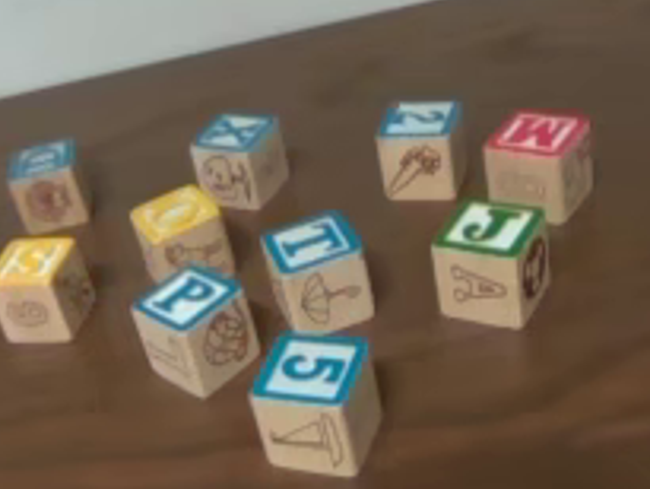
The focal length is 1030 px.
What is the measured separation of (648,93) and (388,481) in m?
0.24

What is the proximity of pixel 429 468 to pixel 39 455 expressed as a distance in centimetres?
13.2

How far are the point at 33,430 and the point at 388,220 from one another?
6.50 inches

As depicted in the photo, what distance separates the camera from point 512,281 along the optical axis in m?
0.35

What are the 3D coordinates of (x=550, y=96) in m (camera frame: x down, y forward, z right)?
(-0.067, 0.489, 0.101)

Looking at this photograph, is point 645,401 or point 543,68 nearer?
point 645,401

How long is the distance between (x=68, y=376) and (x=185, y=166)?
0.15 meters

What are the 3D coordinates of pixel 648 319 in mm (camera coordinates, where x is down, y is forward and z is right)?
(25, 352, 104)

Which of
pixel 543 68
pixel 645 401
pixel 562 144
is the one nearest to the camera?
pixel 645 401

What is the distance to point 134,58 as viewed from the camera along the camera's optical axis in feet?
2.00

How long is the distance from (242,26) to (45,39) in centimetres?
11.7

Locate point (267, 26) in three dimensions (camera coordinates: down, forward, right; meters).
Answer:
(-0.127, 0.607, -0.035)

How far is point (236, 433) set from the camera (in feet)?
1.11

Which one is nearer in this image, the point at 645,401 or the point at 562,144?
the point at 645,401

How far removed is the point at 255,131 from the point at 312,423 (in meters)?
0.17

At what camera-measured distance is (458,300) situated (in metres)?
0.36

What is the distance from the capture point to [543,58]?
1.705ft

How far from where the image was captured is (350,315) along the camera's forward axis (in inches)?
14.51

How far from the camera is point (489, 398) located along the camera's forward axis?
33.3 centimetres

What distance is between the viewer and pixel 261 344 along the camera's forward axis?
37.4 centimetres

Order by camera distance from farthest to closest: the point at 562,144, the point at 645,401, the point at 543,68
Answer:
1. the point at 543,68
2. the point at 562,144
3. the point at 645,401

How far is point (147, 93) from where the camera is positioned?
579 mm
